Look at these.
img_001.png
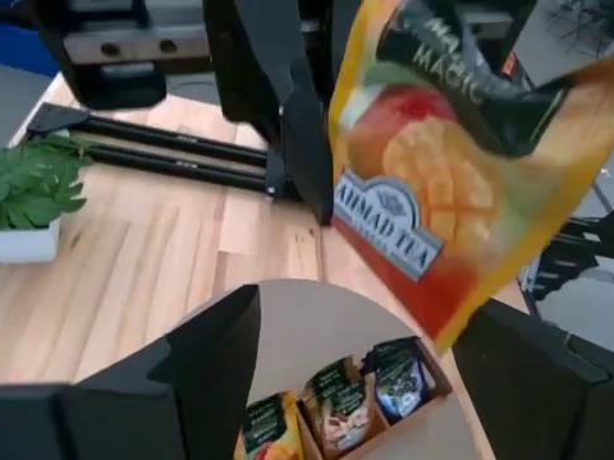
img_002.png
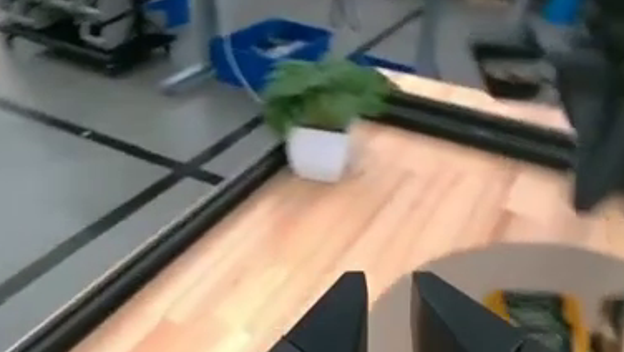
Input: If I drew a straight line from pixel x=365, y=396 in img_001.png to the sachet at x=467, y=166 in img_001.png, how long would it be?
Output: 0.363 meters
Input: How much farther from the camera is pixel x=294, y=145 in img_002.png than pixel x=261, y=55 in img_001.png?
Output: 0.451 meters
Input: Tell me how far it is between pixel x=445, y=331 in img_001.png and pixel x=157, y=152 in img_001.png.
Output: 0.575 meters
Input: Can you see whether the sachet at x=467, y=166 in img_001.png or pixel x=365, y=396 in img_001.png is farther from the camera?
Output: Pixel x=365, y=396 in img_001.png
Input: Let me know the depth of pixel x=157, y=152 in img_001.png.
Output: 0.597 meters
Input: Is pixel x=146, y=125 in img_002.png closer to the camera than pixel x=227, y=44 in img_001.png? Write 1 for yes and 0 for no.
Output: 0
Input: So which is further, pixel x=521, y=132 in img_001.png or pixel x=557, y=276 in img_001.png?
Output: Pixel x=557, y=276 in img_001.png
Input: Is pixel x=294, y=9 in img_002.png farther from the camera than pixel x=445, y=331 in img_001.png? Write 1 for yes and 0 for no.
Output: 1
